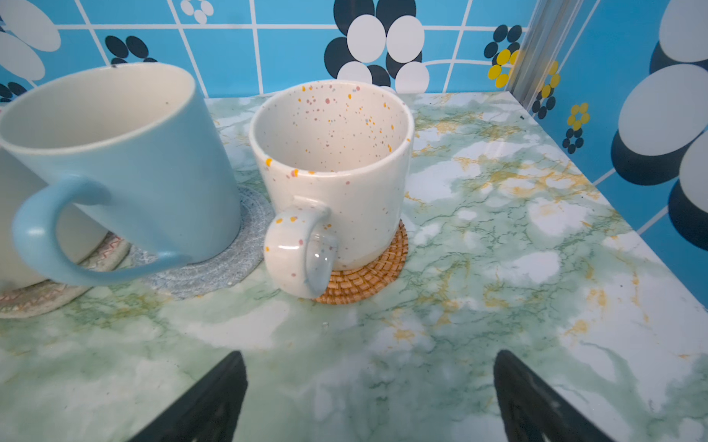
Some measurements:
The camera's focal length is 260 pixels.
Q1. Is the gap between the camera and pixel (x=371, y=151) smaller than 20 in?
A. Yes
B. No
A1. A.

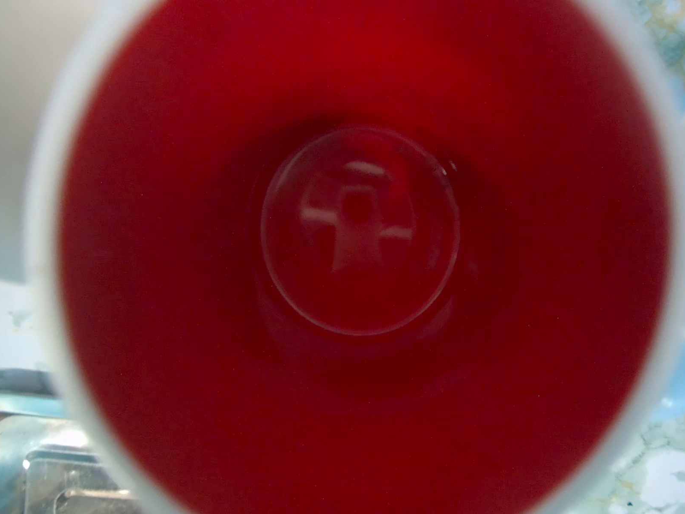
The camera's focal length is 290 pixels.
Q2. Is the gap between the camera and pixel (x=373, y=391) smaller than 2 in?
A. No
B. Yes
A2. A.

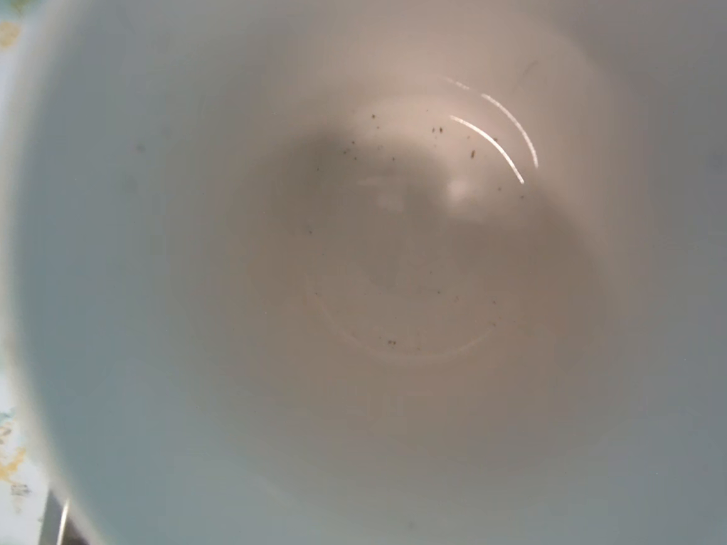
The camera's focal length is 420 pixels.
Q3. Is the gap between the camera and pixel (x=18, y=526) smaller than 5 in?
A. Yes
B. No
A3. B.

